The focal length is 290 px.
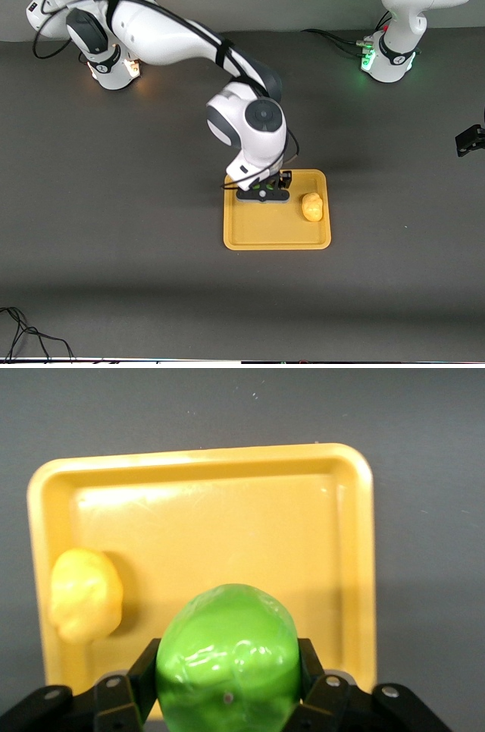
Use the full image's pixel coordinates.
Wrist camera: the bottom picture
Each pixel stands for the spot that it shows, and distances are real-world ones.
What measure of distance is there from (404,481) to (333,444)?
3.59 inches

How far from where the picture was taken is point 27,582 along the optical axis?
1.020ft

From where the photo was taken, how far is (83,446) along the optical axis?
0.302 meters

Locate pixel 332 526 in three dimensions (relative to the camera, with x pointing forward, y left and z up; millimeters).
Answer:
(304, -92, 25)

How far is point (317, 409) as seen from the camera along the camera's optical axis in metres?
0.299

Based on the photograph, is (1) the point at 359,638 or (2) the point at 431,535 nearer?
(1) the point at 359,638

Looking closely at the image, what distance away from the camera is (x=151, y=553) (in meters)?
0.306

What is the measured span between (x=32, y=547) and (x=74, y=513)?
60 mm

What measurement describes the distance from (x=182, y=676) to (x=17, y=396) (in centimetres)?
34.8

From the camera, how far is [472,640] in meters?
0.314

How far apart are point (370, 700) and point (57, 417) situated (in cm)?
36.4

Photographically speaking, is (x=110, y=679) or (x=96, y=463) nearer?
(x=110, y=679)

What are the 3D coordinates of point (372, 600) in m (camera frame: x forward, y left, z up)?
(0.281, -0.123, -0.047)

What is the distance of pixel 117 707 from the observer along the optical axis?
0.093 m

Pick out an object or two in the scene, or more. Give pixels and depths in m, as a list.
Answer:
- apple (226, 660): 0.113 m

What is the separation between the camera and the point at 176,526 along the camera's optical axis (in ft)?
0.997

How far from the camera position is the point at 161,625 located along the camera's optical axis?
31.1 centimetres

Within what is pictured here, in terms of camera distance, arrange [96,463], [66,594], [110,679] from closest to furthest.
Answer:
1. [110,679]
2. [66,594]
3. [96,463]
